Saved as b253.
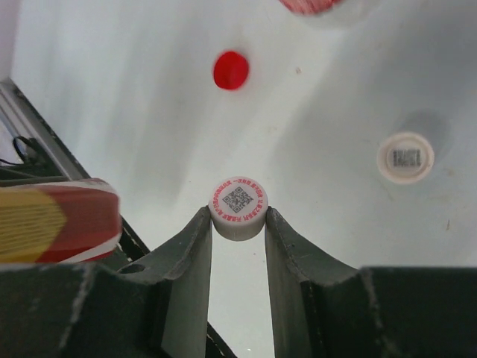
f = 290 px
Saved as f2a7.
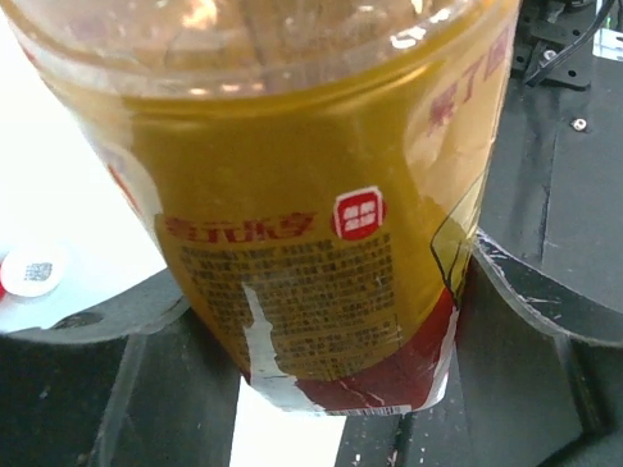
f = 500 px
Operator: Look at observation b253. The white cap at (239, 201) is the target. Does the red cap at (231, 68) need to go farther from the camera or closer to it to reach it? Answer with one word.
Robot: closer
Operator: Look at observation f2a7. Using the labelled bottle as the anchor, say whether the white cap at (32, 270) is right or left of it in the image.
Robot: left
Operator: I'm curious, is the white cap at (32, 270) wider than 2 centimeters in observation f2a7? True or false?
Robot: True
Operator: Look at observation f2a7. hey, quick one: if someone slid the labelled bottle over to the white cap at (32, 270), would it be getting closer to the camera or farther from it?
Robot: farther
